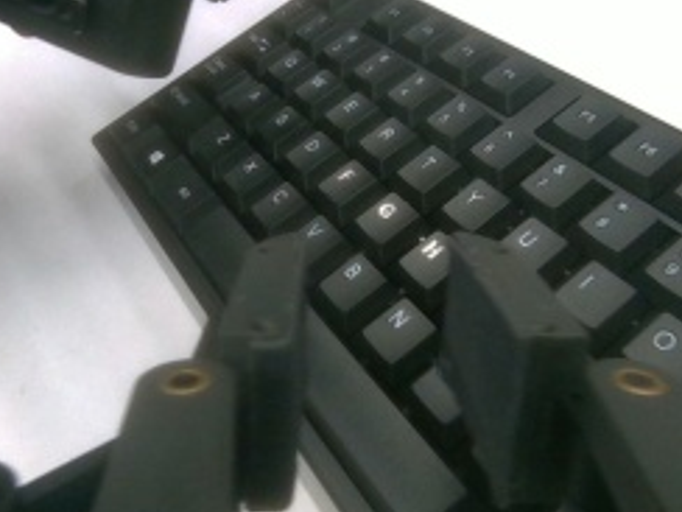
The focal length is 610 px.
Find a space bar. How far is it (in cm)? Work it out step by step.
Position in the image: (417, 496)
Opposite edges: (342, 460), (397, 412)
Apparent size = √((397 − 342)² + (460 − 412)²) = 73 px
Physical size ≈ 1.6 cm
Distance = focal length × physical size ÷ apparent size = 610 × 1.6 ÷ 73 = 13.4 cm
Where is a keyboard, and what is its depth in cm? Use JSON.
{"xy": [370, 132], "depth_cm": 18.6}
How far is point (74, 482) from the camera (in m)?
0.062
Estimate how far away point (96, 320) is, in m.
0.199
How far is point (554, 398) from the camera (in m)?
0.074
